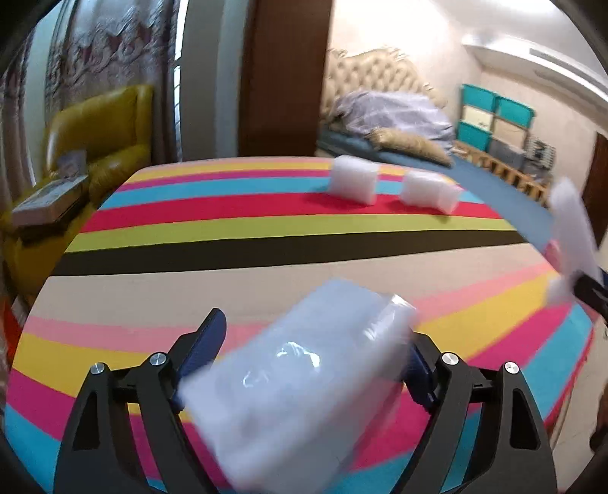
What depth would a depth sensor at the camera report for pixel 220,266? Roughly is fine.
8 inches.

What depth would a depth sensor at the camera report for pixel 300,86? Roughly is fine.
24 inches.

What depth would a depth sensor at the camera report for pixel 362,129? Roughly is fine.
59 inches.

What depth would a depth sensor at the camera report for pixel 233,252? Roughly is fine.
9 inches.

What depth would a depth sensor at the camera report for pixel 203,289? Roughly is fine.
7 inches.

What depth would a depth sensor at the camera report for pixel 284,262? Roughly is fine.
9 inches.

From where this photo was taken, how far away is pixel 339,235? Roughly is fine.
It's about 10 inches away.

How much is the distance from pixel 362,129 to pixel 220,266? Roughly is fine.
Around 65 inches, point to point.

